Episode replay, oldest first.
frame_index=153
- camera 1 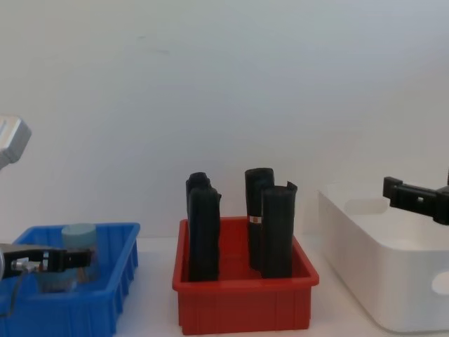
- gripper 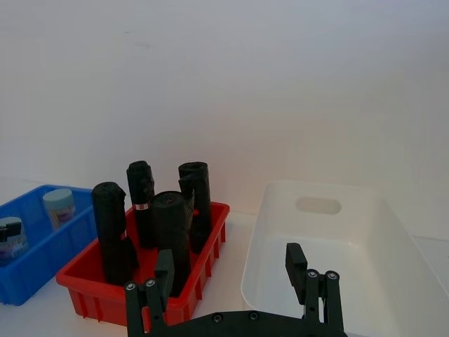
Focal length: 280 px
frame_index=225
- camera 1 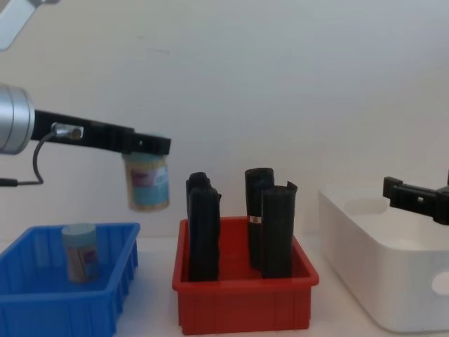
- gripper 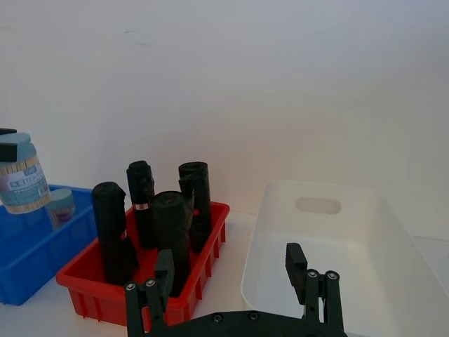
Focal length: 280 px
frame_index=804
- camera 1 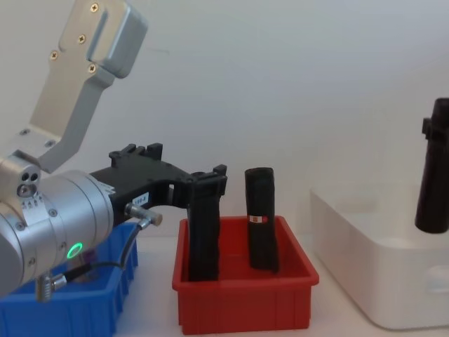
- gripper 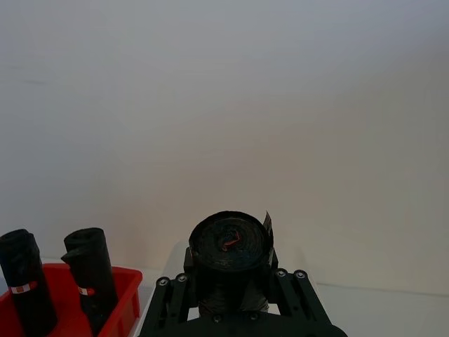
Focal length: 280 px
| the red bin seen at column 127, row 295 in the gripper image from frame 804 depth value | 15.0 in |
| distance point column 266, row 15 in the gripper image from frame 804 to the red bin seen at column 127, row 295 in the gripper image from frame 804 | 17.1 in |
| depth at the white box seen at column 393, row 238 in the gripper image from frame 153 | 15.4 in |
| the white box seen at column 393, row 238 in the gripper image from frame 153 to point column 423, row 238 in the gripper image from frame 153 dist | 8.3 in |
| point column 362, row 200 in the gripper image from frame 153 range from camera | 18.9 in |
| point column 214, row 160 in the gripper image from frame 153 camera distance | 23.6 in |
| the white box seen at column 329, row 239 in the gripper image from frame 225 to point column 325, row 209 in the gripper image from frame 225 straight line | 2.4 in |
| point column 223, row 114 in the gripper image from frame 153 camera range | 21.9 in |
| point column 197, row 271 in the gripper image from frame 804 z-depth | 5.2 in |
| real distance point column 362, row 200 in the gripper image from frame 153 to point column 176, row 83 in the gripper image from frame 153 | 16.2 in |
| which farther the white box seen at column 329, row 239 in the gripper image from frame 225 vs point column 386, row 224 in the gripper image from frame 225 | the white box seen at column 329, row 239 in the gripper image from frame 225 |
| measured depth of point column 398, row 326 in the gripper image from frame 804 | 16.4 in |
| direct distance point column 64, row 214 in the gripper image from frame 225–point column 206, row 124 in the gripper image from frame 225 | 12.9 in |
